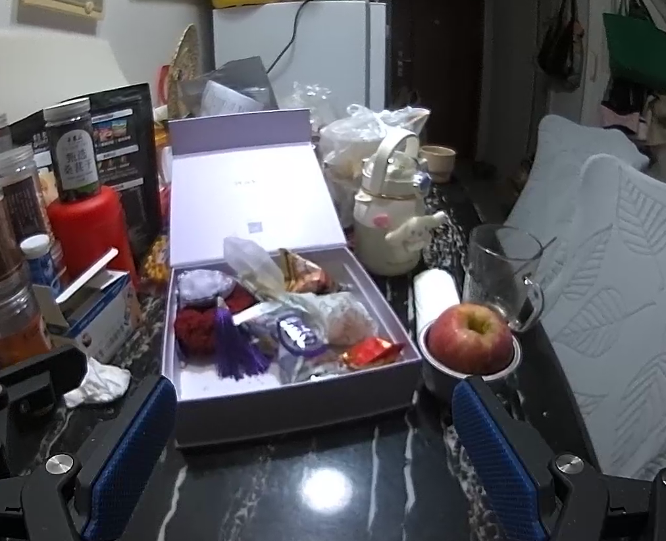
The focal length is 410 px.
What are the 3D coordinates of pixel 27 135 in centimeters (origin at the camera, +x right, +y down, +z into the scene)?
(-41.8, -18.7, 41.9)

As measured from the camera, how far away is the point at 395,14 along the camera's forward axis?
325.8 centimetres

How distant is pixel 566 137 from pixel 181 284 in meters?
0.948

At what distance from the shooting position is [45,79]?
491 mm

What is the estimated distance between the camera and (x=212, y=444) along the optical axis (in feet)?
1.042

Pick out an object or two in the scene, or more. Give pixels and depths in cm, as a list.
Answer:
- crumpled white tissue [100, 384]: 34.4 cm
- open lilac box [297, 397]: 31.6 cm
- purple tassel [235, 347]: 39.0 cm
- small bowl [438, 378]: 34.1 cm

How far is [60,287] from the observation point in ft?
1.211

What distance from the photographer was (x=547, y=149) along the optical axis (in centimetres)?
92.1

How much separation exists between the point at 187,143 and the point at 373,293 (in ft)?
1.231

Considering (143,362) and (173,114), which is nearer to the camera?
(143,362)

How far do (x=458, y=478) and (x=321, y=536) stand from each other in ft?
0.396

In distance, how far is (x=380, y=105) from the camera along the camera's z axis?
1.120 m

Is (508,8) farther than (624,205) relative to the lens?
Yes

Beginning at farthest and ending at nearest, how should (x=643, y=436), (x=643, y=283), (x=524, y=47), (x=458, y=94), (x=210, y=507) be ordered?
(x=458, y=94) → (x=524, y=47) → (x=643, y=283) → (x=643, y=436) → (x=210, y=507)

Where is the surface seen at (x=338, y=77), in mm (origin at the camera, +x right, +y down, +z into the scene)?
(20, -557, 1079)

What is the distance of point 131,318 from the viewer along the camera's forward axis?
0.436 meters

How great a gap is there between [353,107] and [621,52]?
5.149 feet

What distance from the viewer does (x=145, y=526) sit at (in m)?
0.240
